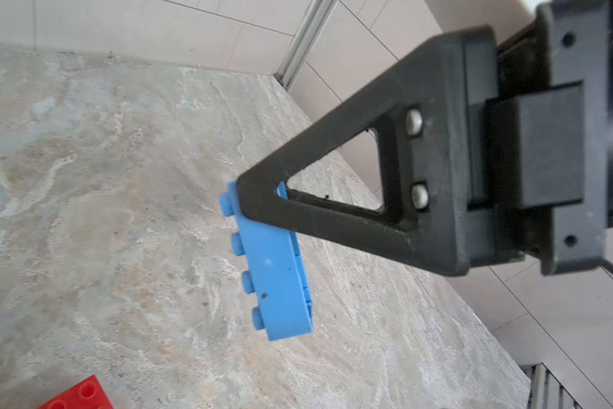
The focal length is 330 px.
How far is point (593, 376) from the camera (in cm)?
52.7
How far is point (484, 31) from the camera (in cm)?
9.3
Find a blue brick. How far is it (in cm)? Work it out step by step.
Location: (272, 278)
Edges: (248, 264), (299, 250)
Size in the image = √((299 − 248)² + (264 − 250)²) = 53 px
Physical size ≈ 2.3 cm
Depth = focal length × physical size / size in the image = 330 × 2.3 / 53 = 14.3 cm
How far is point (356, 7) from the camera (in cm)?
62.3
